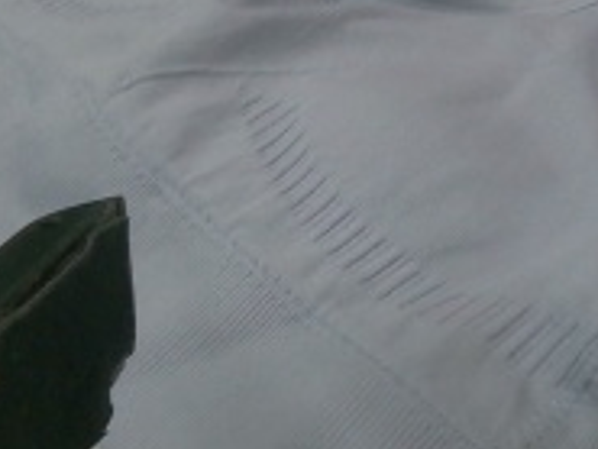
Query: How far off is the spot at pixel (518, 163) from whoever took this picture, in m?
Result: Its depth is about 0.203 m.
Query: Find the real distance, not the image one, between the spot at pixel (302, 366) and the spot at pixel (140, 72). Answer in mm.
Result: About 110 mm.
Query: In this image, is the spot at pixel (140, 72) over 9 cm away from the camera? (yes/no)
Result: yes
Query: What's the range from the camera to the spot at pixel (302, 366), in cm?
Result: I'd say 16.5 cm.
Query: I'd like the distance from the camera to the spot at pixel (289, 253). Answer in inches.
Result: Roughly 7.3 in.
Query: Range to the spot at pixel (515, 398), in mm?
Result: The camera is 153 mm from the spot at pixel (515, 398).
